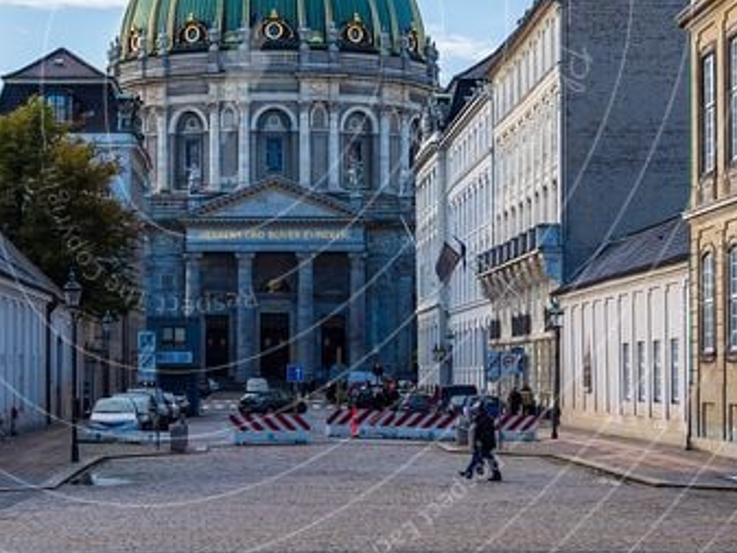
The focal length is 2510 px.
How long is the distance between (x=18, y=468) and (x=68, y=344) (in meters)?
27.2

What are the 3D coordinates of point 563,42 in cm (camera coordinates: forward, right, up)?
(7355, 570, 686)

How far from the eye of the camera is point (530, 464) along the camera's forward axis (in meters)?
48.7

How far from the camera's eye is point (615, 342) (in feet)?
211

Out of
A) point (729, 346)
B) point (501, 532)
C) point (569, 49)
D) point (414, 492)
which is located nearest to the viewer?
point (501, 532)

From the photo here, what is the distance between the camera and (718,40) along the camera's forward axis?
49949mm

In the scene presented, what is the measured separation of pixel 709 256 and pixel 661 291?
21.1ft

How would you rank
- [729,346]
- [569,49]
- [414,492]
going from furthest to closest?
[569,49]
[729,346]
[414,492]

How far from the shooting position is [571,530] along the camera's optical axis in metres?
29.3

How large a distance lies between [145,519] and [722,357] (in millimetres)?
20033

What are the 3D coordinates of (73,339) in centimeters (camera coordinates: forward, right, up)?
(7418, -875, -189)

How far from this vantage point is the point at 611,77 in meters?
73.6

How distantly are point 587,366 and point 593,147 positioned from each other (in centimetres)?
693

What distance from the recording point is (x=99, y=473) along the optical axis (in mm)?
45006

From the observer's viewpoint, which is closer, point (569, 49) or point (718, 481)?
point (718, 481)

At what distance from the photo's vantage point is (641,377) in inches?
2377

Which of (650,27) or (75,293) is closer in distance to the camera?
(75,293)

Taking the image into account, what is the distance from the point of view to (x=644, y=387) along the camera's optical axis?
60003 mm

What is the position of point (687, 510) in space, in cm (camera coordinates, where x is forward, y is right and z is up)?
(3324, 417, -305)

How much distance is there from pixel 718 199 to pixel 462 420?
36.0ft

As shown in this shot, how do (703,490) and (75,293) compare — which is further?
(75,293)

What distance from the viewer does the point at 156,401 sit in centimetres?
6926

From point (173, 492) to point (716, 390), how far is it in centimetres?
1528
